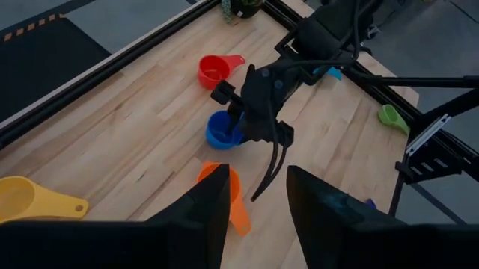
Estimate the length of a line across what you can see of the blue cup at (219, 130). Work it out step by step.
Real size: about 7.6 cm
Edges: (210, 117), (232, 147)
Size in the image = sqrt((232 - 210)^2 + (147 - 117)^2) = 37 px
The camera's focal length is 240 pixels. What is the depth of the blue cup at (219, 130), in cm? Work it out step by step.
Depth = focal length * real size / size in the image = 240 * 7.6 / 37 = 49.3 cm
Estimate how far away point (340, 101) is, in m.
0.735
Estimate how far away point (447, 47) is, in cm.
310.7
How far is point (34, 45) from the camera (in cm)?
136.0
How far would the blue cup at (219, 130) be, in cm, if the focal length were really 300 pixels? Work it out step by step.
Depth = focal length * real size / size in the image = 300 * 7.6 / 37 = 61.6 cm
